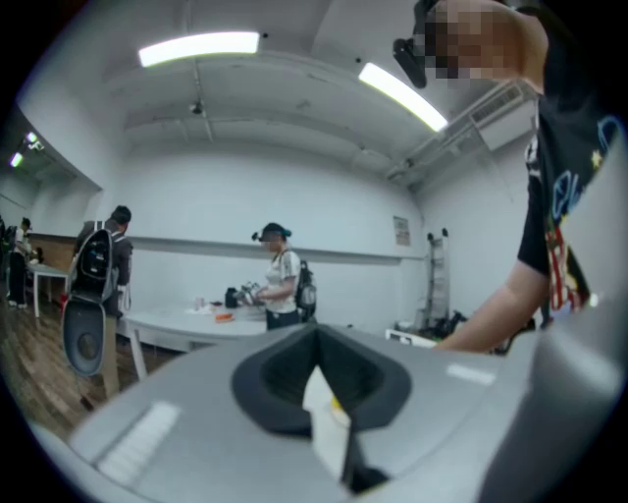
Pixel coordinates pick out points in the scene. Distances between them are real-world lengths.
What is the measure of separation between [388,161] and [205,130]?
299.1cm

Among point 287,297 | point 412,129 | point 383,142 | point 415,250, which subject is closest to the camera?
point 287,297

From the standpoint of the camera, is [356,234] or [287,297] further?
[356,234]

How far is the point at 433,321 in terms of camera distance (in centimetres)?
212.3

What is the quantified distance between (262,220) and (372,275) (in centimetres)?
180.6

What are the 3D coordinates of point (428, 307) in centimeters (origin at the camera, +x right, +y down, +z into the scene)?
(212.1, 104.1, 229.1)

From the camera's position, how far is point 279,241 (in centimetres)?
117.3

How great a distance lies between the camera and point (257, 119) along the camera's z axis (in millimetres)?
1464

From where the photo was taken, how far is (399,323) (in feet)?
6.195

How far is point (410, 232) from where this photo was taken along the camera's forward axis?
260.4cm

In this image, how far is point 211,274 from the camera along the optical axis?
62.01 inches

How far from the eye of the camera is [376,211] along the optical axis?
7.815ft

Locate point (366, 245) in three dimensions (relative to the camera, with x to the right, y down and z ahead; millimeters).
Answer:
(791, -101, 2214)

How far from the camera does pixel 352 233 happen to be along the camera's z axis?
2.166 meters

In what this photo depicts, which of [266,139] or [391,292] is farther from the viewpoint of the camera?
[391,292]

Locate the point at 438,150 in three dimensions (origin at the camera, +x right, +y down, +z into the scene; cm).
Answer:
(201.5, -165.8, 172.7)

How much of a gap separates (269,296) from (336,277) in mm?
1226

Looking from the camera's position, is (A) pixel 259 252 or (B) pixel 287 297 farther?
(A) pixel 259 252

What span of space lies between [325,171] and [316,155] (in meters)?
0.331

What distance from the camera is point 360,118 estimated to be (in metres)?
1.694

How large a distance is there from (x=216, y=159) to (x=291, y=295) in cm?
213.3

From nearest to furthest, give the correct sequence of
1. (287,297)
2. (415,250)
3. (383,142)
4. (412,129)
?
1. (287,297)
2. (412,129)
3. (383,142)
4. (415,250)

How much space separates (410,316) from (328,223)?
90.38 inches
